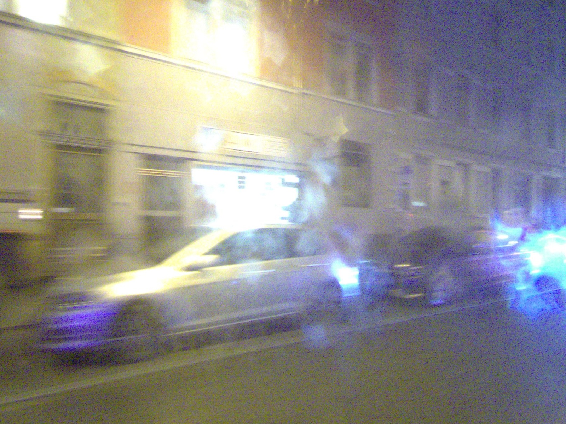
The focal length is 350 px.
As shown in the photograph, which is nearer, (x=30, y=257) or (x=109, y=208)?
(x=30, y=257)

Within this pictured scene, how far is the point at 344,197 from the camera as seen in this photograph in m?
11.8

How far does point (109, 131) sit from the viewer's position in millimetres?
7741

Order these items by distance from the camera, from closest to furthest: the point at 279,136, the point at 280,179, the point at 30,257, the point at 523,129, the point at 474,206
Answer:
the point at 30,257 → the point at 279,136 → the point at 280,179 → the point at 474,206 → the point at 523,129

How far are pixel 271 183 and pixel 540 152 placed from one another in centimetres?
1653

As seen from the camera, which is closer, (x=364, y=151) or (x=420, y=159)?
(x=364, y=151)

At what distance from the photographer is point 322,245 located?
5.13m

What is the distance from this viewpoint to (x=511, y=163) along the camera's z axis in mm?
16892

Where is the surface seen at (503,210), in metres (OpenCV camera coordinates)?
(10.32, -0.08, 16.46)

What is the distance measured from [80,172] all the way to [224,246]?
4293 millimetres

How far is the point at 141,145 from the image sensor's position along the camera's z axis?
811cm

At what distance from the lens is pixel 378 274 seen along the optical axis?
6.53m

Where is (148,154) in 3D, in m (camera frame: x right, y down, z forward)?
(-3.21, -1.32, 8.29)

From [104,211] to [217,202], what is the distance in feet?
8.80

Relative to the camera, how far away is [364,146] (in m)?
11.8

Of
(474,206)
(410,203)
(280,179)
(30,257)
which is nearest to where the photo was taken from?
(30,257)

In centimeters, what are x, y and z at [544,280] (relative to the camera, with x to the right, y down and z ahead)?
(660, 166, 887)

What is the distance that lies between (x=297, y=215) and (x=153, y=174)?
431cm

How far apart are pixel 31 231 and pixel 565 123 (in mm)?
25451

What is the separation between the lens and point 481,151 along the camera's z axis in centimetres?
1543

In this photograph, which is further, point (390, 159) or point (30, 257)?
point (390, 159)

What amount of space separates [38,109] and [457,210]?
1453 cm

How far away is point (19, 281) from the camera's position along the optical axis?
21.3 ft
